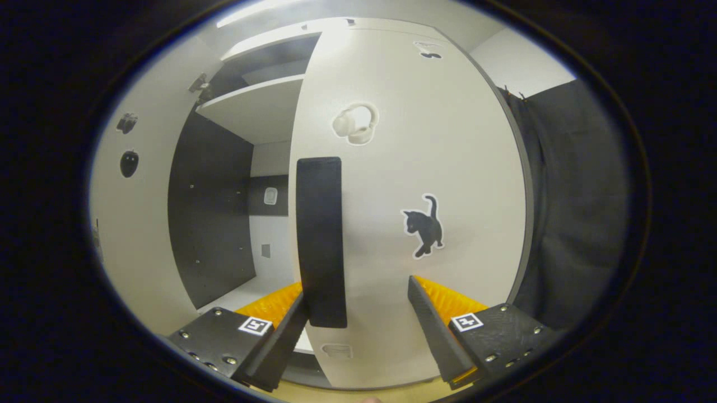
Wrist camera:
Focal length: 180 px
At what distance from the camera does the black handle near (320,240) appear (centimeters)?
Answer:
10.7 centimeters
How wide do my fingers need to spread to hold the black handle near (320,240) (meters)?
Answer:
0.029 meters
